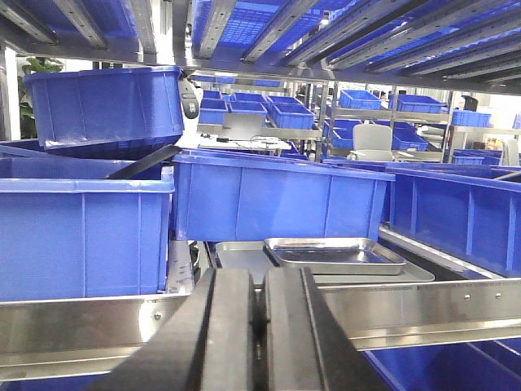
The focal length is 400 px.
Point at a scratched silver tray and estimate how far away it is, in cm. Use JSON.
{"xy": [328, 256], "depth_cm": 79.1}
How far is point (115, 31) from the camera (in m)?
1.229
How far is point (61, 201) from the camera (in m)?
0.523
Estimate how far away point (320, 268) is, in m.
0.690
